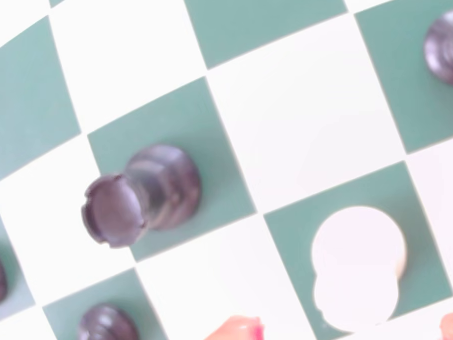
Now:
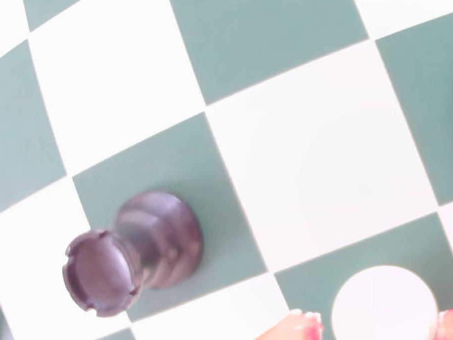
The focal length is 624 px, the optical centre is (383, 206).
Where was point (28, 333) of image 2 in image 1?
[41, 279]
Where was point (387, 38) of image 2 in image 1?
[364, 12]
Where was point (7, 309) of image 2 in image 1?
[22, 258]
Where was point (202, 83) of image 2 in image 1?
[203, 52]
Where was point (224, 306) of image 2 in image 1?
[220, 244]
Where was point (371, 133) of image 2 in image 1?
[348, 93]
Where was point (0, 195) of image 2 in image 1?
[19, 153]
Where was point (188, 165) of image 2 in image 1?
[190, 121]
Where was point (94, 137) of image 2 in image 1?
[107, 99]
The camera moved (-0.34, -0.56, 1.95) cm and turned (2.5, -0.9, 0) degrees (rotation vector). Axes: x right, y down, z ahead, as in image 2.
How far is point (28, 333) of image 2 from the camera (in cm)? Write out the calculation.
In image 1: (41, 279)
Lens distortion: too large to triangulate
Depth by eye ≈ 13.1 cm
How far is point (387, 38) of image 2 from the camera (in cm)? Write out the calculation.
In image 1: (364, 12)
Lens distortion: too large to triangulate
Depth by eye ≈ 12.2 cm
